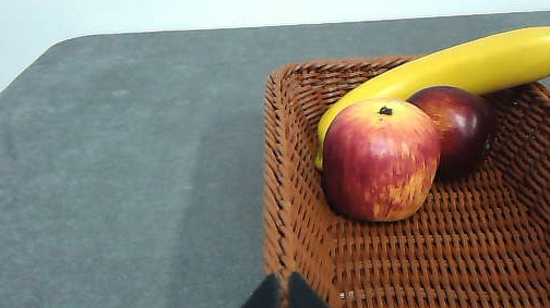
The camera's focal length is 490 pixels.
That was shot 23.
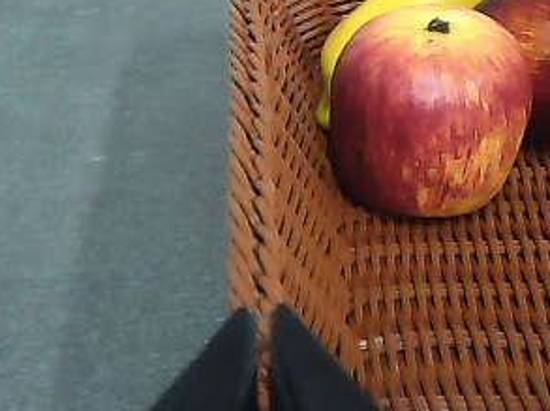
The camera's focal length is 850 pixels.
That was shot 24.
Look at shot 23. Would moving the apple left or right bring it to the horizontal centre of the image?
left
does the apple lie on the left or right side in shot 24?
right
